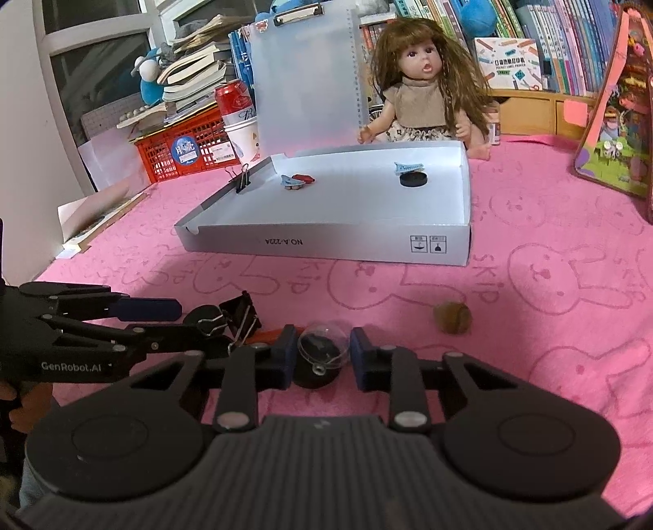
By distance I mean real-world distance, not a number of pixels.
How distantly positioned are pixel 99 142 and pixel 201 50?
0.386 metres

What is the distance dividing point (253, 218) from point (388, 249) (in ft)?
0.629

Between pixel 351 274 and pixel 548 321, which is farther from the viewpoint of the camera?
pixel 351 274

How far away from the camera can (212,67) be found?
521 millimetres

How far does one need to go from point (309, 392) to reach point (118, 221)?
1.996 ft

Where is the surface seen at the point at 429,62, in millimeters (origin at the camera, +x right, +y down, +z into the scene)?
(153, -285, 352)

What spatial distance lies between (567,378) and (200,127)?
2.505 feet

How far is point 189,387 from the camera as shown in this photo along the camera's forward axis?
6.9 cm

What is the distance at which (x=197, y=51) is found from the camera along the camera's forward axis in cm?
50.2

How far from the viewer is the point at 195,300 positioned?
0.827ft

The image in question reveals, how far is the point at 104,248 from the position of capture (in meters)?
0.442

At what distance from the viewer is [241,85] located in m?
0.493

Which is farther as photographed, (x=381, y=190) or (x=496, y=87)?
(x=496, y=87)

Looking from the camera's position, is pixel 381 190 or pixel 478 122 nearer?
pixel 381 190

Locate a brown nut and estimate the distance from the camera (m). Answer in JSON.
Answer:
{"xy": [452, 317], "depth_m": 0.162}

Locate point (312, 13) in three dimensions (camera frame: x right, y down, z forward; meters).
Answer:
(-0.020, -0.454, 0.423)

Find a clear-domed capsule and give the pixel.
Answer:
[323, 350]

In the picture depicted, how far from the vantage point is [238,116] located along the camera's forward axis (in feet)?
1.700

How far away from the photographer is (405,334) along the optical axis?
177 millimetres
